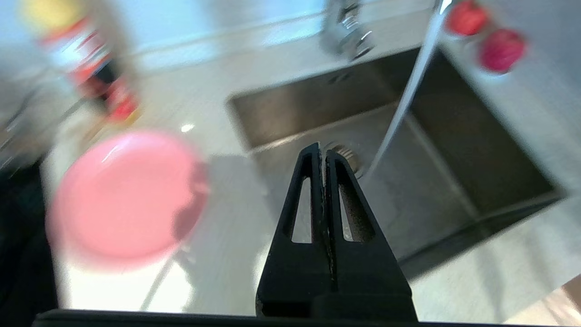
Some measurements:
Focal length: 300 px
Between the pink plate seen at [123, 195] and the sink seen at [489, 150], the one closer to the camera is the pink plate.
